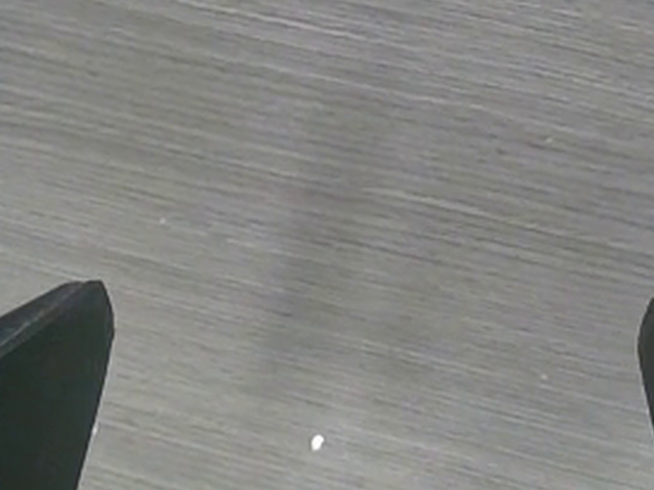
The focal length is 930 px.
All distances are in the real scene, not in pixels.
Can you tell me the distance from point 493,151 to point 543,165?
0.018 metres

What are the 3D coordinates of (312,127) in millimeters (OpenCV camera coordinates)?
(-5, -42, 331)

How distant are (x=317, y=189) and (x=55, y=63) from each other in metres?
0.108

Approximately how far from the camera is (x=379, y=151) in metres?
0.327

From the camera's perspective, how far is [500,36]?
32.3cm

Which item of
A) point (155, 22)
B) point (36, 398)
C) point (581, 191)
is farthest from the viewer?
point (155, 22)

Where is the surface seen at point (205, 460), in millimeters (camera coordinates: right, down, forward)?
(-42, 75, 332)

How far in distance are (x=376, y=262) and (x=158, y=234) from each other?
0.079 m

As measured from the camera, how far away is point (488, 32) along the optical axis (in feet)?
1.061

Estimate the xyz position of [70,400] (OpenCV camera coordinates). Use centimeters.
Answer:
(-3.7, 2.2, 13.7)

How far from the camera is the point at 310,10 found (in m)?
0.333

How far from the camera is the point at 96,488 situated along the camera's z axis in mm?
338

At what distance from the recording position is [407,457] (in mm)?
322

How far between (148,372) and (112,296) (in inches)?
1.18

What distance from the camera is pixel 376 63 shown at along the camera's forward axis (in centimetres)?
32.9

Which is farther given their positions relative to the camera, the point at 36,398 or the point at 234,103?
the point at 234,103

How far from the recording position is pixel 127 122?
342 millimetres

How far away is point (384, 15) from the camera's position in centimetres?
32.9

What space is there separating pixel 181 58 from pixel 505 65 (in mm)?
116

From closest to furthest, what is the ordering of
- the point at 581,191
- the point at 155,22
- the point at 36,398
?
the point at 36,398
the point at 581,191
the point at 155,22

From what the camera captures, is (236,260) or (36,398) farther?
(236,260)

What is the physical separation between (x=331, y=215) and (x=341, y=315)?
0.035 meters
